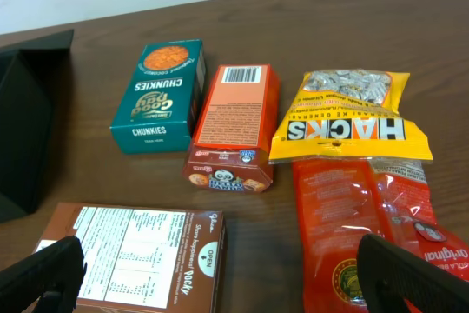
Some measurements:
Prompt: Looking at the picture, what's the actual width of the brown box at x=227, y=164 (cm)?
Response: 7.0 cm.

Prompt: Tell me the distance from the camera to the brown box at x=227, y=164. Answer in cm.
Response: 23.3 cm.

